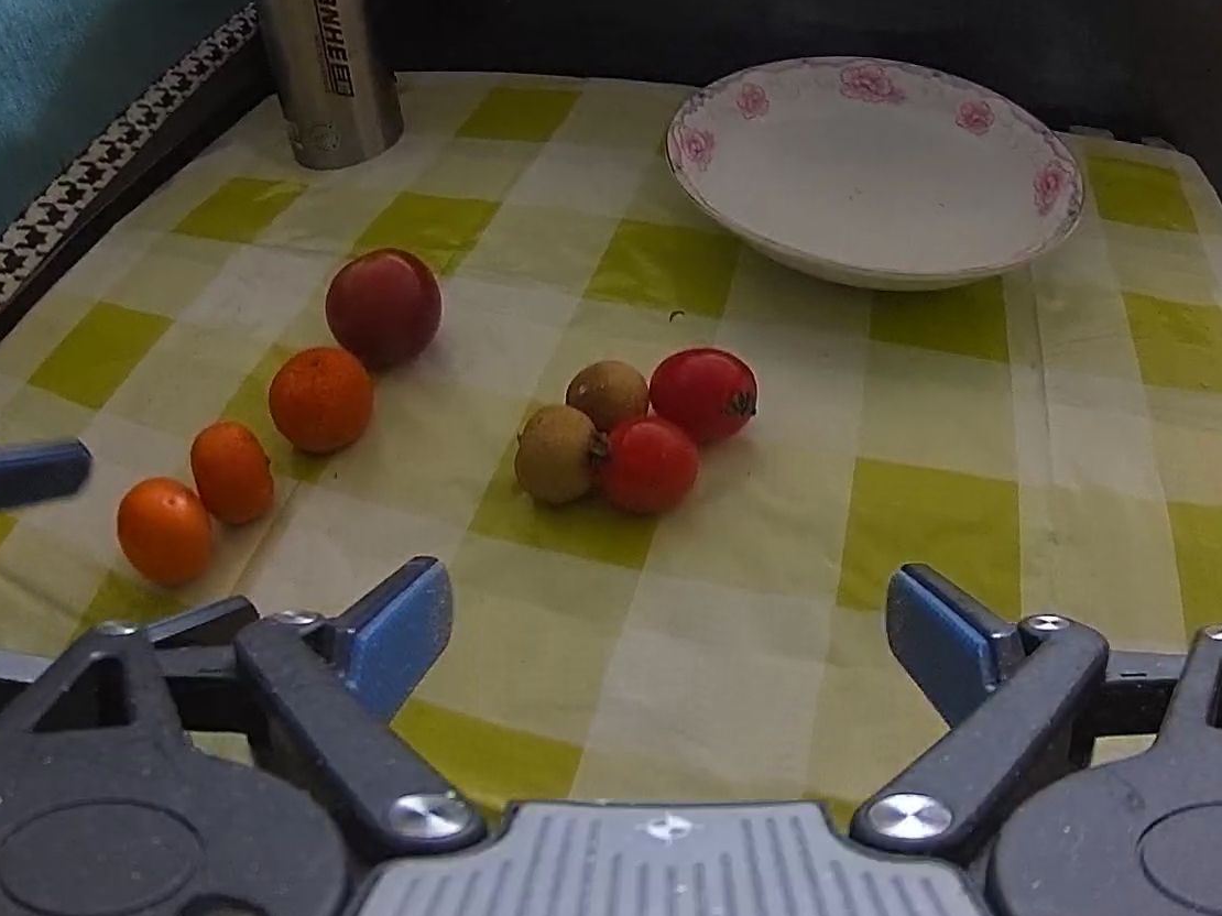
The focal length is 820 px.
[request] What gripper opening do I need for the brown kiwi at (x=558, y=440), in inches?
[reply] Approx. 1.0 inches.
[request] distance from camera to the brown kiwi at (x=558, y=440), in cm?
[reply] Approx. 24.3 centimetres.
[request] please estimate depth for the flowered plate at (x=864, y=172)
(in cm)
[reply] Approx. 37.0 centimetres.
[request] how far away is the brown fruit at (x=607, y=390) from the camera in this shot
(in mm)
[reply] Approx. 259 millimetres.
